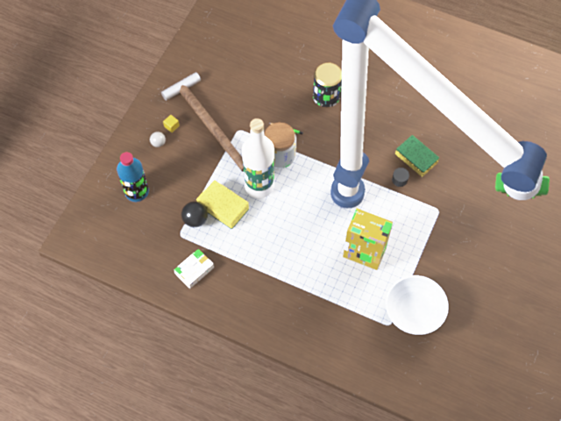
Query: The surface at <315, 6> — depth in metres?
Result: 2.61 m.
Query: If I'm looking through this camera, how far away is the surface at <394, 174> in metres?
Result: 2.33 m.
Query: How far into the scene is the can seen at <327, 84>, counting from the camera in metres?
Result: 2.36 m.
Query: How far does the camera sit from the jar seen at <282, 144> in metres?
Result: 2.29 m.
